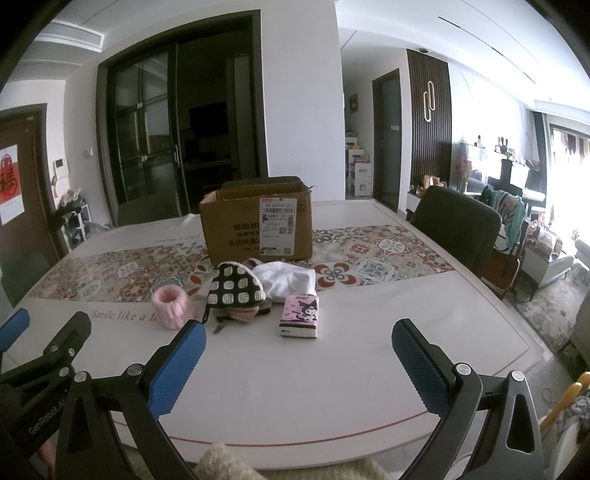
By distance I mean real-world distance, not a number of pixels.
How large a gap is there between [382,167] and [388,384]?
3838mm

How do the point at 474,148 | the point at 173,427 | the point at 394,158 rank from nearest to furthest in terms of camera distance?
1. the point at 173,427
2. the point at 474,148
3. the point at 394,158

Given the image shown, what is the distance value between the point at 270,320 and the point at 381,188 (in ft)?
12.29

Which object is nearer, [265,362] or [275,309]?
[265,362]

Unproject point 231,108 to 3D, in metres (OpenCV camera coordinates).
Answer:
(-0.539, -1.180, 1.506)

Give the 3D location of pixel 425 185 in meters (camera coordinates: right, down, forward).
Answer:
(1.512, -0.811, 2.315)

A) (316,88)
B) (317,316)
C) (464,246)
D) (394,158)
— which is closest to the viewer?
(317,316)

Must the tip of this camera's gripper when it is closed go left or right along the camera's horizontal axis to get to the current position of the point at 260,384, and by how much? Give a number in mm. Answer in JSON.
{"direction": "left", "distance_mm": 49}

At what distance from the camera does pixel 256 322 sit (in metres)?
0.35

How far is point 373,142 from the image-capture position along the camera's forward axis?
130.67 inches

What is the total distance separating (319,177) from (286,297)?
1477mm

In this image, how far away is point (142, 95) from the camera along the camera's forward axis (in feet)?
4.08

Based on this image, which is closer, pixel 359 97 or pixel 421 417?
pixel 421 417

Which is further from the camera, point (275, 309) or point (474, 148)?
point (474, 148)

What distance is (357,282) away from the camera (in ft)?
1.41

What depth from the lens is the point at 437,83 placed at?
1.85 m

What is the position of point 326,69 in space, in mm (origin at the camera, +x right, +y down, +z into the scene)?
(213, -1381, 1280)

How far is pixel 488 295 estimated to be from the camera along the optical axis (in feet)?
1.13

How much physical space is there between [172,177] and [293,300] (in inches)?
71.73

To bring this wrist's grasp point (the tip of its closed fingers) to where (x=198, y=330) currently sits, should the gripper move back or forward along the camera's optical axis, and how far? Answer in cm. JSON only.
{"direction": "back", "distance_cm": 3.4}

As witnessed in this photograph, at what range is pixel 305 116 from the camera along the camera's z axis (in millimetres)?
1451

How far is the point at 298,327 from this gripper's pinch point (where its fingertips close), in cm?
18.7

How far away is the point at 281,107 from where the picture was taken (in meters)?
1.40

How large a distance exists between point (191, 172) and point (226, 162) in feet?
1.03

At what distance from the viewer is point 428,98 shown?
1.94 meters

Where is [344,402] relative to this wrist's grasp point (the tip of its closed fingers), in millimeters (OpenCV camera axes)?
(52, 135, 90)

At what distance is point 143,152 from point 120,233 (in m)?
1.20
